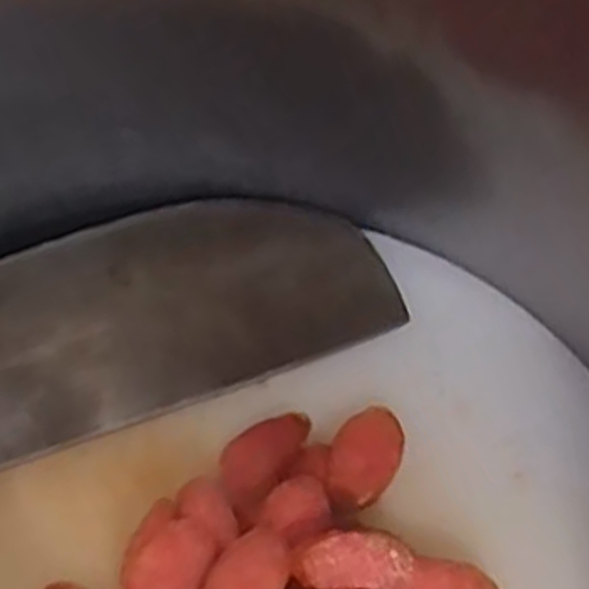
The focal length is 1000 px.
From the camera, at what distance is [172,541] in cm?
44.4

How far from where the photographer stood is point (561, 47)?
0.439m

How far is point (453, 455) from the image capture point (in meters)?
0.491

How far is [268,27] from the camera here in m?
0.435

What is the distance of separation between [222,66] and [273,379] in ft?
0.484

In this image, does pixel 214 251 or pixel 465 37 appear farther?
pixel 214 251

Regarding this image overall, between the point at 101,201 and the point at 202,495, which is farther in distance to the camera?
the point at 101,201

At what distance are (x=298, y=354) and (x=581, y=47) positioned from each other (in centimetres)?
19.0

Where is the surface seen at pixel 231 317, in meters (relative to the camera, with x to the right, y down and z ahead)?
(-0.031, 0.012, 0.504)

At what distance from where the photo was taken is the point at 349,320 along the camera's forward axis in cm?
51.0

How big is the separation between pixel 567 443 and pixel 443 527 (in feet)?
0.254

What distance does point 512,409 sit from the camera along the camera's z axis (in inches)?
19.66

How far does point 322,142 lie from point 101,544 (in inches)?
8.65

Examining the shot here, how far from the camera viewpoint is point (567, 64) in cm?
44.6

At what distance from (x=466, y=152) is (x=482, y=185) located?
22 millimetres

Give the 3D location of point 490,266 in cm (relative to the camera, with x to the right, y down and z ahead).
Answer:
(10.2, -1.4, 52.4)

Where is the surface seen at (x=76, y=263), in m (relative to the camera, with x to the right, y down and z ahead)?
(-0.110, -0.015, 0.513)

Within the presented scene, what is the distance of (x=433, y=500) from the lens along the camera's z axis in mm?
480

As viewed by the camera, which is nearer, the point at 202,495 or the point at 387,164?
the point at 202,495

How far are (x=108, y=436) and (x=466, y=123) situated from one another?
22.4 cm

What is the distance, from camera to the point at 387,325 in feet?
1.678
